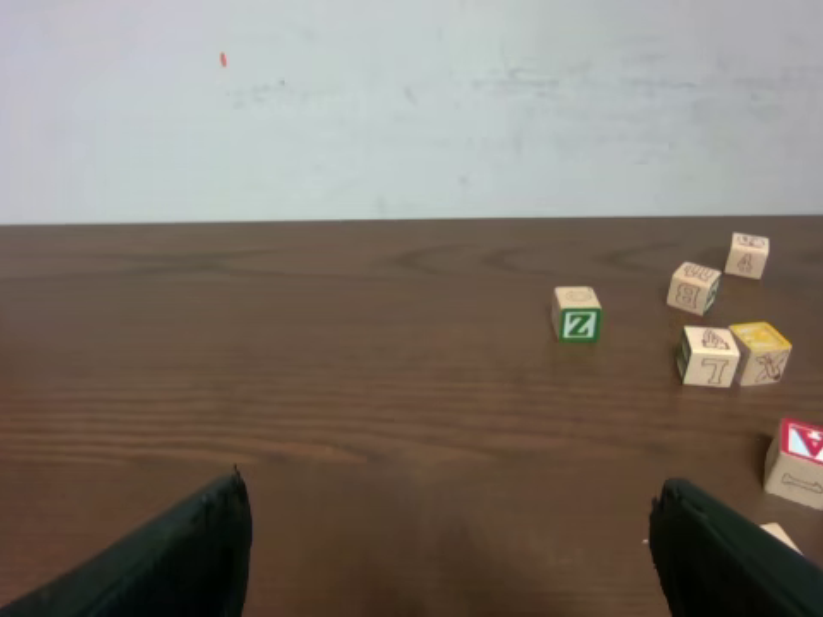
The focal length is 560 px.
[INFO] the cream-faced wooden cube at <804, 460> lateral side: Right.
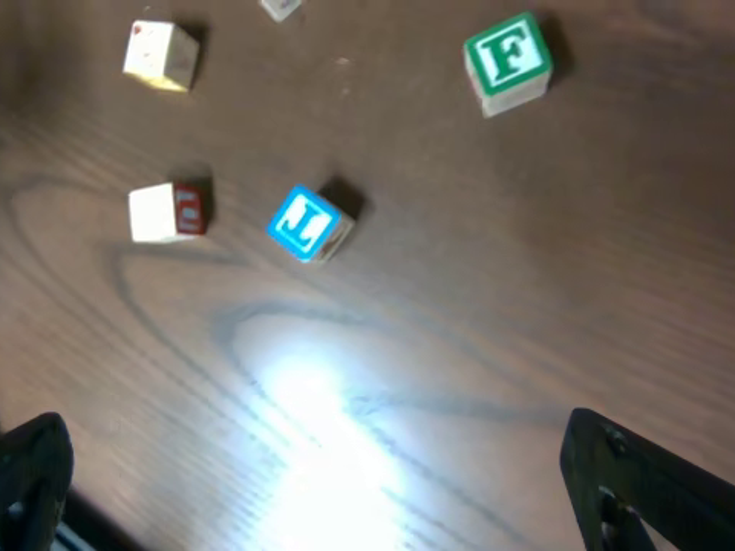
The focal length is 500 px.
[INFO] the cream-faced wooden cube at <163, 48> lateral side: Left.
